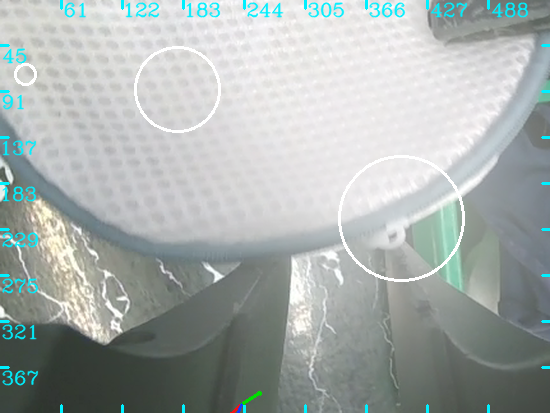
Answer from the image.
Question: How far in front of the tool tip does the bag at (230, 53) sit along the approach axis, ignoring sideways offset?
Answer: 0.023 metres

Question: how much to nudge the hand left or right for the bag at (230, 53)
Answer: left by 0.027 metres

